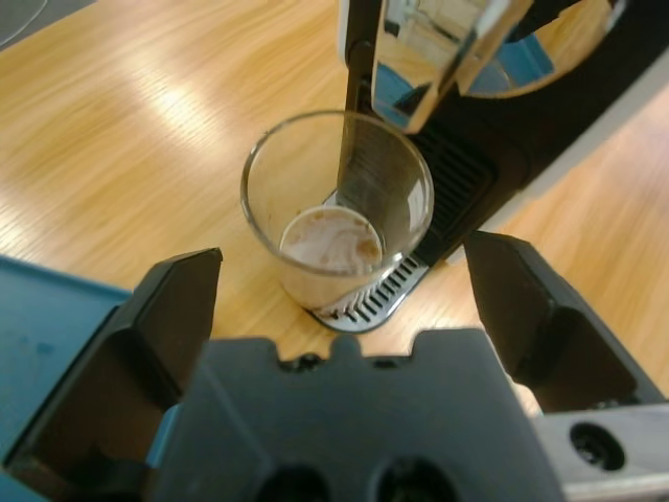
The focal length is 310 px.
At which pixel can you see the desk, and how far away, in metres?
[157, 93], 0.256 metres

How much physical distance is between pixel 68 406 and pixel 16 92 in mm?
337

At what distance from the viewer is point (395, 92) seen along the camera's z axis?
8.6 centimetres

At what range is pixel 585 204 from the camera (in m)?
0.261

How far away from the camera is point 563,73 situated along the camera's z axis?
0.080m

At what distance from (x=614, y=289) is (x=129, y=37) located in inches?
18.23

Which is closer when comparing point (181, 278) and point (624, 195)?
point (181, 278)

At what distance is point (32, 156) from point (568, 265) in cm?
41.5

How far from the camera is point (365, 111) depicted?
140mm

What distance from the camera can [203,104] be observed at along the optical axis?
257mm

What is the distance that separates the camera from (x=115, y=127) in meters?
0.241

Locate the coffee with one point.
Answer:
(331,238)

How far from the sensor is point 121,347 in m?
0.070

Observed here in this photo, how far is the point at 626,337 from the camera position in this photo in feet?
0.734

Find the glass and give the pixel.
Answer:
[337,207]

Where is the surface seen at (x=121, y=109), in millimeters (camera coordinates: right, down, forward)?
(-177, -130, 247)

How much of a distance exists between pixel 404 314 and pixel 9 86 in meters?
0.373

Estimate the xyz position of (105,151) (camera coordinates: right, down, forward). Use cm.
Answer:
(-17.9, -9.1, 23.3)

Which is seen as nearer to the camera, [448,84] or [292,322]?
[448,84]
